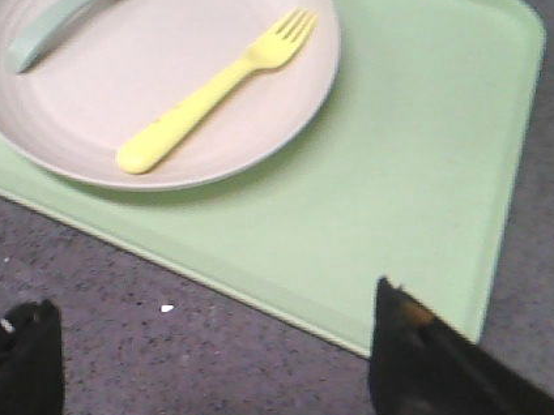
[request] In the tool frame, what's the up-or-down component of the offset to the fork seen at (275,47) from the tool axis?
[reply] About 0.1 cm up.
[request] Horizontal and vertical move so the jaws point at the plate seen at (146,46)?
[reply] Shift it 3.9 cm left and 0.0 cm up.
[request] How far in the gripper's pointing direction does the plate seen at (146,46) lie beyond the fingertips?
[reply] About 31.5 cm, forward only.
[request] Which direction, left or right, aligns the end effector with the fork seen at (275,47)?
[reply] Looks like right.
